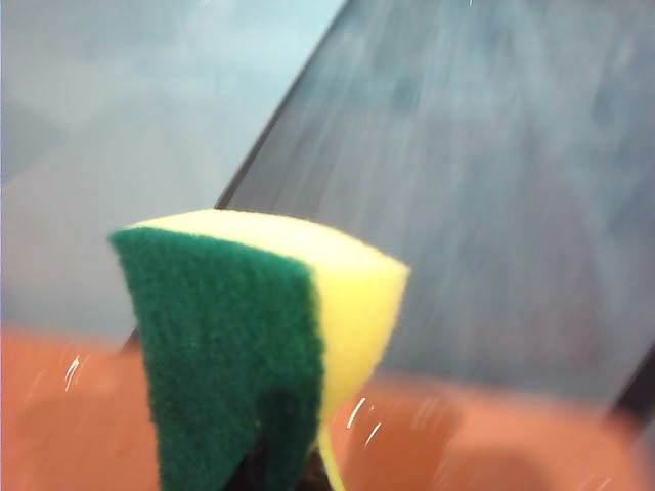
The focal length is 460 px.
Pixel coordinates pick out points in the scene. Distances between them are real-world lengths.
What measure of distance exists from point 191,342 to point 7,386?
40.0cm

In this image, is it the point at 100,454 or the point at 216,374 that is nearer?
the point at 216,374

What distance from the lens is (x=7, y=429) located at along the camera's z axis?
0.365 m

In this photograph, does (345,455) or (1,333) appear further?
(1,333)

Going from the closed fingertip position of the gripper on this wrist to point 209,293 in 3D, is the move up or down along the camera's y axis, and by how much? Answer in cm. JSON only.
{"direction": "up", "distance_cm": 2.7}

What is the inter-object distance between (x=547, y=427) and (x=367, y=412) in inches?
5.22

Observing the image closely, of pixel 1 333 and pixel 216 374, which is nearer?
pixel 216 374

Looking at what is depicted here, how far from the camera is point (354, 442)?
1.133 ft

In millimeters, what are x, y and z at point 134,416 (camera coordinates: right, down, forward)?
(-157, 136, 369)

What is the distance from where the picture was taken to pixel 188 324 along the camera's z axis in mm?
96

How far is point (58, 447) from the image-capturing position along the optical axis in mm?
353

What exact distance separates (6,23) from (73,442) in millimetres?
789

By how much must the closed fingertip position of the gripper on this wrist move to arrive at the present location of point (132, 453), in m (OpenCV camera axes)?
(-0.140, 0.118, 0.251)

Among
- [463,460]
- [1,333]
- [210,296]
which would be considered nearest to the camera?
[210,296]

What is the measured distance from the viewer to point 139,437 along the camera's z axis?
0.356 meters

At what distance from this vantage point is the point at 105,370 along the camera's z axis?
1.319ft

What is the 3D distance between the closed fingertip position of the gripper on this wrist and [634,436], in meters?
0.349

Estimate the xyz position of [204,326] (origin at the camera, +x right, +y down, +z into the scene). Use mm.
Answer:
(-26, 17, 93)

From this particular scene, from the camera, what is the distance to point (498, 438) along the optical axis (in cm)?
34.2

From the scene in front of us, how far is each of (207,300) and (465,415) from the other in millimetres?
316

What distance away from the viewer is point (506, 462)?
32.9 centimetres

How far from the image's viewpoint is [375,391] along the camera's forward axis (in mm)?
376

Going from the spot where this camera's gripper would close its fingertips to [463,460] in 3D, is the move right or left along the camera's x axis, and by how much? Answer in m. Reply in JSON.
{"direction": "right", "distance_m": 0.101}

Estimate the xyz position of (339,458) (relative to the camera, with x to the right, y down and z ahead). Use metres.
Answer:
(0.004, 0.155, 0.337)

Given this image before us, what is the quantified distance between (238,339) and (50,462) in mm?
351

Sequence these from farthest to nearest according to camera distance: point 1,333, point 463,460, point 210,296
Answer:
point 1,333 > point 463,460 > point 210,296
